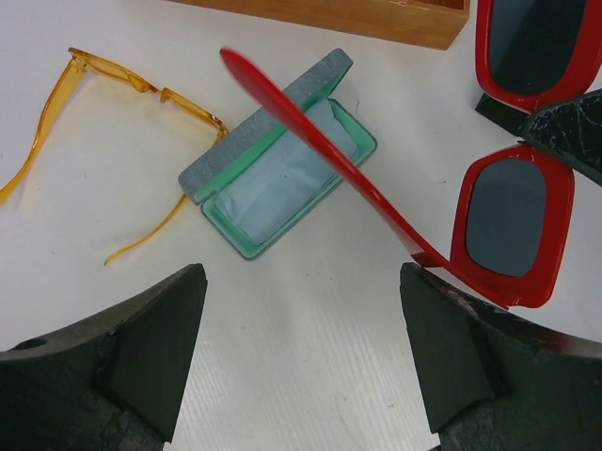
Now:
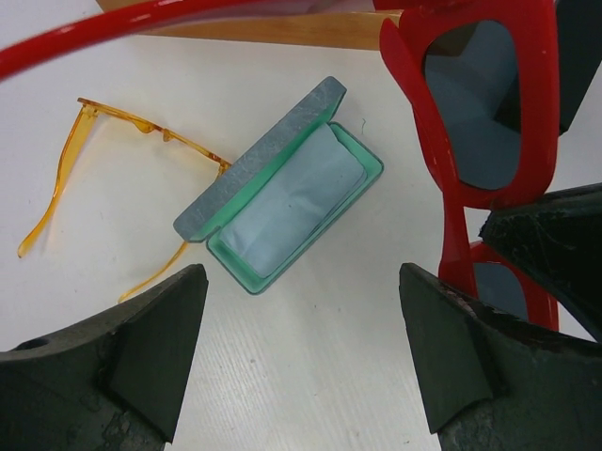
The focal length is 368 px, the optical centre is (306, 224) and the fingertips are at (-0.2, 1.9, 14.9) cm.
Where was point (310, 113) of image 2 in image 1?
[320, 80]
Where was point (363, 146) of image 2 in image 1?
[359, 123]
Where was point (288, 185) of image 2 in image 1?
[284, 157]
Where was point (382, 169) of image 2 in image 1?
[376, 146]
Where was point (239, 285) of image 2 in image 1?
[233, 249]
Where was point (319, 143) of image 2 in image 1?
[317, 117]
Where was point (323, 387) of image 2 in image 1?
[312, 354]
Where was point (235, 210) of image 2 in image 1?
[232, 177]
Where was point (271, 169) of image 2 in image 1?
[268, 140]
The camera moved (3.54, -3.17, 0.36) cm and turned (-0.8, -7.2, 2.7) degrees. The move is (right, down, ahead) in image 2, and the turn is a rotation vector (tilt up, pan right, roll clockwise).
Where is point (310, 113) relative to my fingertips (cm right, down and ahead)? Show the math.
In image 1: (320, 80)
Lens distortion: small
Without the rotation = (320, 80) rotated by (0.8, 7.2, -2.7) degrees = (360, 71)
Parallax in x = 360 − 310 = 50 px
Pixels from centre = 360 − 306 = 54 px
Depth = (focal length × move right − pixels from centre × move ahead) ÷ parallax = (368 × 3.54 − 54 × 0.36) ÷ 50 = (1302.72 − 19.44) ÷ 50 = 1283.28 ÷ 50 = 25.7 cm
Right of the camera = (x − centre x) × depth ÷ focal length = (310 − 306) × 25.7 ÷ 368 = 0.3 cm
Down from the camera = (y − centre y) × depth ÷ focal length = (113 − 224) × 25.7 ÷ 368 = -7.8 cm
From the fingertips = (right, down, depth) − fingertips = (0.3, -7.8, 25.7) − (-0.2, 1.9, 14.9) = (0.5, -9.7, 10.8) cm
Would the fingertips close on that exact spot? no
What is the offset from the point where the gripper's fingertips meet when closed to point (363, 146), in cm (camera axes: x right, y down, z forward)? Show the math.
In image 1: (359, 123)
Lens distortion: small
Without the rotation = (359, 123) rotated by (0.8, 7.2, -2.7) degrees = (402, 111)
Parallax in x = 402 − 363 = 39 px
Pixels from centre = 402 − 306 = 96 px
Depth = (focal length × move right − pixels from centre × move ahead) ÷ parallax = (368 × 3.54 − 96 × 0.36) ÷ 39 = (1302.72 − 34.56) ÷ 39 = 1268.16 ÷ 39 = 32.5 cm
Right of the camera = (x − centre x) × depth ÷ focal length = (363 − 306) × 32.5 ÷ 368 = 5.0 cm
Down from the camera = (y − centre y) × depth ÷ focal length = (146 − 224) × 32.5 ÷ 368 = -6.9 cm
From the fingertips = (right, down, depth) − fingertips = (5.0, -6.9, 32.5) − (-0.2, 1.9, 14.9) = (5.2, -8.8, 17.6) cm
Would the fingertips close on that exact spot? no
